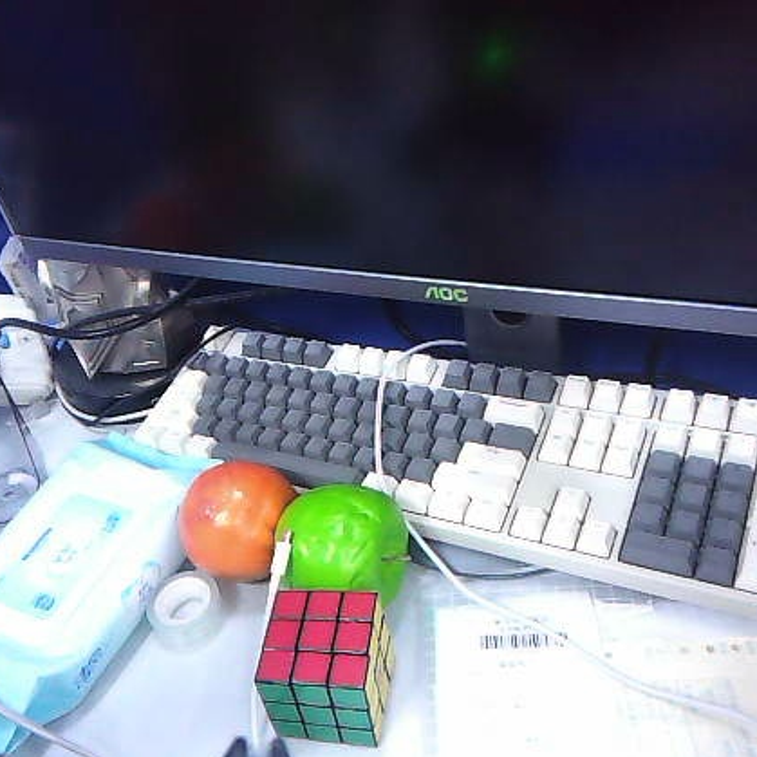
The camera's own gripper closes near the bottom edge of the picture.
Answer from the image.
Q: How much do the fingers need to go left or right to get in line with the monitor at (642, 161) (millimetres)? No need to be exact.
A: 131 mm right
